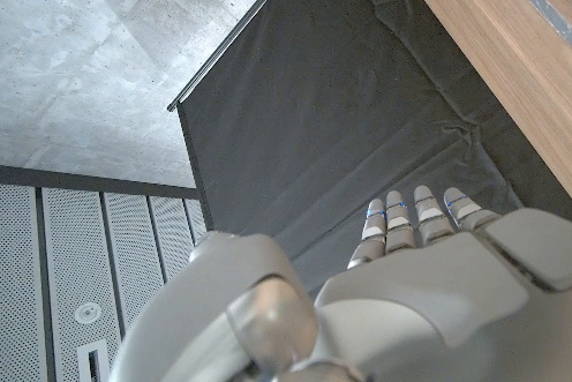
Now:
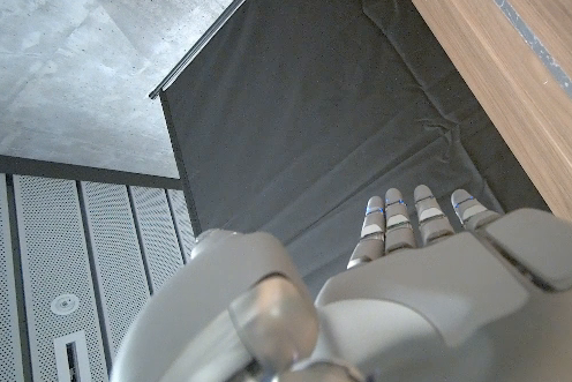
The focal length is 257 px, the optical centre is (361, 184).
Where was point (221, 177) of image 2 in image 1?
[236, 186]
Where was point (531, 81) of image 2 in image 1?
[562, 75]
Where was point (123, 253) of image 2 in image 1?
[143, 262]
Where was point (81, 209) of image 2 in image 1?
[104, 220]
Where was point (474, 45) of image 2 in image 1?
[495, 41]
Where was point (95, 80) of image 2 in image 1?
[117, 95]
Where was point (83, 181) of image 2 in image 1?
[106, 193]
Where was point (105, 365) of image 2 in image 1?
hidden
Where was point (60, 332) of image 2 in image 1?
[83, 341]
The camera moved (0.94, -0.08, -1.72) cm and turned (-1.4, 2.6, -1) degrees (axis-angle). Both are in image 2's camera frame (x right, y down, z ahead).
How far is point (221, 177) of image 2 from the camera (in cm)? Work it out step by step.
In image 1: (236, 186)
Lens distortion: small
Without the rotation = (236, 186) rotated by (1.4, -2.6, 1) degrees = (221, 177)
Disparity in x = 221 − 221 = 0 px, too small to triangulate
Depth by eye ≈ 79.9 cm
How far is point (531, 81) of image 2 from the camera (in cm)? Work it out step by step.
In image 1: (562, 75)
Lens distortion: small, but non-square pixels can throw off triangulation
Depth by eye ≈ 33.4 cm
